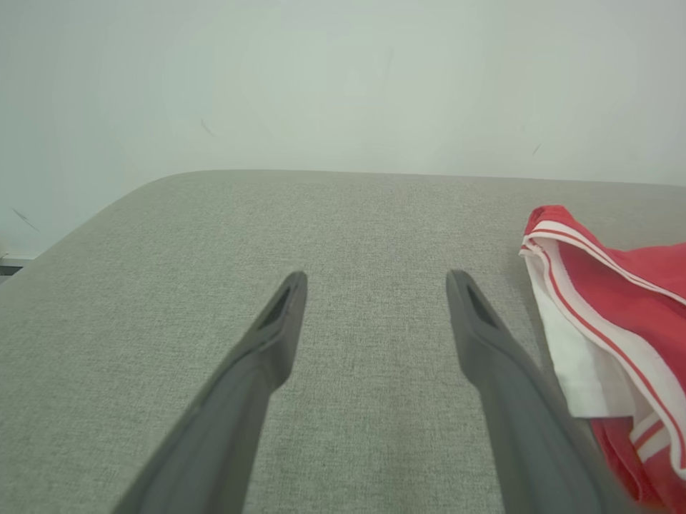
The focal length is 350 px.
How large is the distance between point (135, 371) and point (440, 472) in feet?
0.62

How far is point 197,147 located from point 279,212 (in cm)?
39.6

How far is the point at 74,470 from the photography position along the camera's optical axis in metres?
0.17

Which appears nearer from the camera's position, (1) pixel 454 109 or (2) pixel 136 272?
(2) pixel 136 272

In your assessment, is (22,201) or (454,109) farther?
(22,201)

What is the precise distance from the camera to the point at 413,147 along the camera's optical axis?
0.63 metres

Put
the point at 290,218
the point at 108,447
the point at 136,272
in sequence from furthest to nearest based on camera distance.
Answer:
1. the point at 290,218
2. the point at 136,272
3. the point at 108,447

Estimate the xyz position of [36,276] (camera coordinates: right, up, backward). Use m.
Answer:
(-0.270, -0.017, -0.314)

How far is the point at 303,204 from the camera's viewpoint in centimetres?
38.2

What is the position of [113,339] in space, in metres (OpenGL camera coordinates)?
(-0.154, -0.056, -0.239)

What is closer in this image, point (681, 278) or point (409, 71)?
point (681, 278)

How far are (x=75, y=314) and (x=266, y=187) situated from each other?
24.0 cm

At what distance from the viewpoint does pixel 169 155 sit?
2.244ft

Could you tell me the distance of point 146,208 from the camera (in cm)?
41.3

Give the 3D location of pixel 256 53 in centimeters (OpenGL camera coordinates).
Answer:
(-14.0, 33.5, -58.3)

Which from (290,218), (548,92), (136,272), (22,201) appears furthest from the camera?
(22,201)

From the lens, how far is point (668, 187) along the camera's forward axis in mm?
429

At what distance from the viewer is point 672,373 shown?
0.15 m

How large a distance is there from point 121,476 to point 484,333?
0.19m

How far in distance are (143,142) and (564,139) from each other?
77.8 centimetres

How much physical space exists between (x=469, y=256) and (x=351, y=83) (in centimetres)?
43.5

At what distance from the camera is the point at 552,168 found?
0.62 metres

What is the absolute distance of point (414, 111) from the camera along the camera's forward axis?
0.60 m
